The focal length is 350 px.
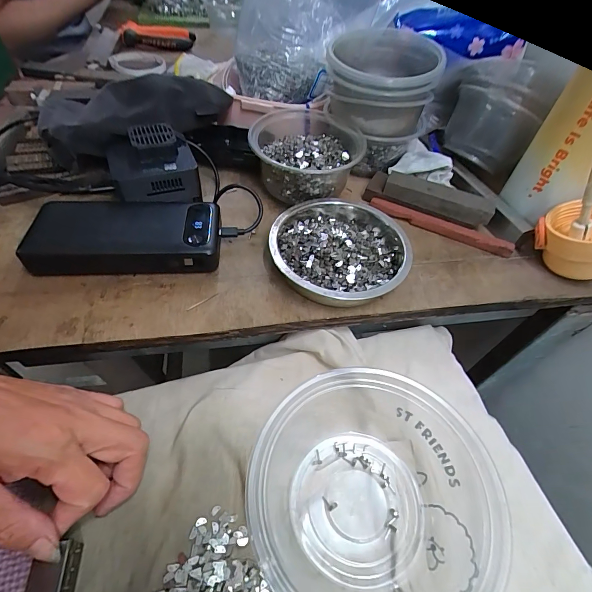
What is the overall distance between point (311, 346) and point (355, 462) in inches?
3.78

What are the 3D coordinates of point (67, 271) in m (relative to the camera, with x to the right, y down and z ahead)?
(-0.191, -0.020, 0.289)

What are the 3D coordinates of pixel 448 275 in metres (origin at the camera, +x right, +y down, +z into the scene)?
(0.143, -0.019, 0.326)

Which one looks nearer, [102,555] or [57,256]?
[102,555]

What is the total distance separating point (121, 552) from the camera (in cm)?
20.3

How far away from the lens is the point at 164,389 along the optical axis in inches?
10.89

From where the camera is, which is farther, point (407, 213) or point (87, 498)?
point (407, 213)

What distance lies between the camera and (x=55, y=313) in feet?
0.891

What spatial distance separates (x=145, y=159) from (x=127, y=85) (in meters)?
0.087

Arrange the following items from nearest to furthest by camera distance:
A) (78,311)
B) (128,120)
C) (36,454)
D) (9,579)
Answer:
(36,454), (9,579), (78,311), (128,120)

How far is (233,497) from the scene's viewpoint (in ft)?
0.734

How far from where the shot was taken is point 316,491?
0.769 feet

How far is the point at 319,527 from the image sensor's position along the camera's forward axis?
221mm

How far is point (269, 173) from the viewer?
0.348 metres

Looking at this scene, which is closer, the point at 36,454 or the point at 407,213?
the point at 36,454

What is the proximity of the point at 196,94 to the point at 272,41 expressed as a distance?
0.133m

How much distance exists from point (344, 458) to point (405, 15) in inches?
17.58

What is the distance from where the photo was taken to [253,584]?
0.643 feet

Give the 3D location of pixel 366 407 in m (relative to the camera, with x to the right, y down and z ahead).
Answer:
(0.054, 0.086, 0.268)

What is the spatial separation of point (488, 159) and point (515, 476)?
31.7cm

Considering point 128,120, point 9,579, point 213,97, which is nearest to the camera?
point 9,579

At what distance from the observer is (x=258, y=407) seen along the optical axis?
26.1 centimetres

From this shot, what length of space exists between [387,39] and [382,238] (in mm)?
229
